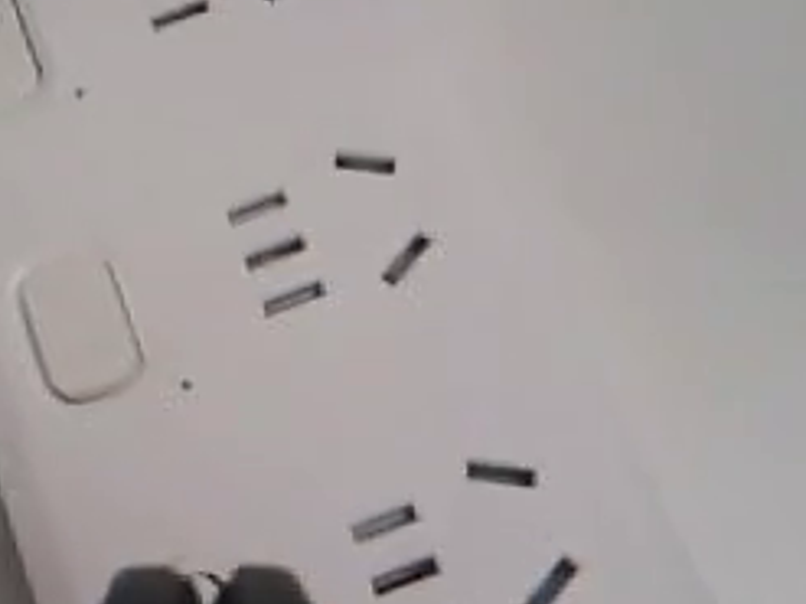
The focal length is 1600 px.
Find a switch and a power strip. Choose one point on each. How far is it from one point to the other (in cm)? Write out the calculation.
Switch: pixel (89, 350), depth: about 19.6 cm
Power strip: pixel (256, 295), depth: about 19.6 cm
Offset across the image: about 2.1 cm
Depth offset = 19.6 - 19.6 = 0.0 cm
Straight-line distance = sqrt(offset across the image^2 + depth offset^2) = sqrt(2.1^2 + 0.0^2) = 2.1 cm
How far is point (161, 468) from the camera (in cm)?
19.0
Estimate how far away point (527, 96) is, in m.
0.23
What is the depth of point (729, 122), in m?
0.22
